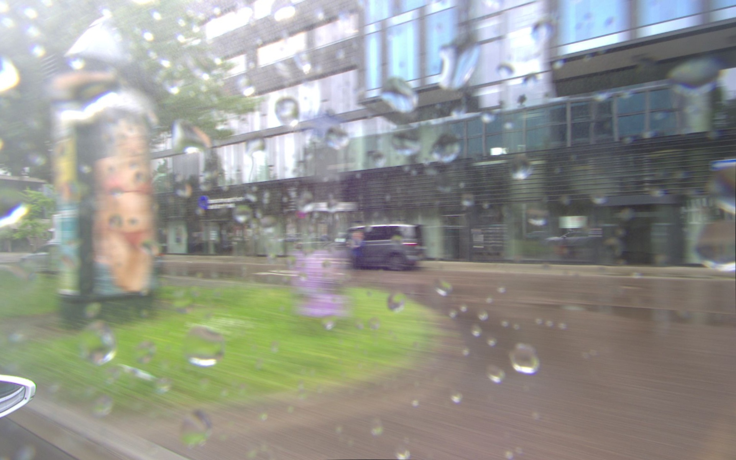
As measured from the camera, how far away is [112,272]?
6.45 m

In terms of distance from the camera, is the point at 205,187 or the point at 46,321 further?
the point at 205,187

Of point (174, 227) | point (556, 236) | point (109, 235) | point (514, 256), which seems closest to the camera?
point (109, 235)

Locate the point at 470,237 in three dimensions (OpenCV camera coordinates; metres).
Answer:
(5.16, 0.00, 18.94)

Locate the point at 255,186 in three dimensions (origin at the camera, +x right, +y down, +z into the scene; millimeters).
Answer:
(-7974, -3412, 26500)

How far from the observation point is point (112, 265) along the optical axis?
642 centimetres

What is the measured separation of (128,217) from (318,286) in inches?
156

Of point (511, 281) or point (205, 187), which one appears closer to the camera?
point (511, 281)

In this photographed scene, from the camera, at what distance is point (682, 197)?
14635mm

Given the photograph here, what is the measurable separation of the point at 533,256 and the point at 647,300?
895 centimetres

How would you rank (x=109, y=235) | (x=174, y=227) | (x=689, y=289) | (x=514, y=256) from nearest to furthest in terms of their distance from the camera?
(x=109, y=235), (x=689, y=289), (x=514, y=256), (x=174, y=227)

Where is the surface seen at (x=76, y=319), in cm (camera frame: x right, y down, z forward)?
(-482, 131, 622)

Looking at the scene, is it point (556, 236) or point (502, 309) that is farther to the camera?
point (556, 236)

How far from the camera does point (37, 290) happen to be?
9864 mm

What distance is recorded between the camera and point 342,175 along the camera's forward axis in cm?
534

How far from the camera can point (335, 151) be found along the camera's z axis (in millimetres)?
5330

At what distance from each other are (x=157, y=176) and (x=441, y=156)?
589 inches

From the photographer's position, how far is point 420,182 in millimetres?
20763

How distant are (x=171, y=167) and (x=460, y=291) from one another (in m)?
29.8

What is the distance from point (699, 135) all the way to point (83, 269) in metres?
19.7

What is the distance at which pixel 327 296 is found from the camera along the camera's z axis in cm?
504

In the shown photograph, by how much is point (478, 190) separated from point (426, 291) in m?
9.96

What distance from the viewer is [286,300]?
7.26m
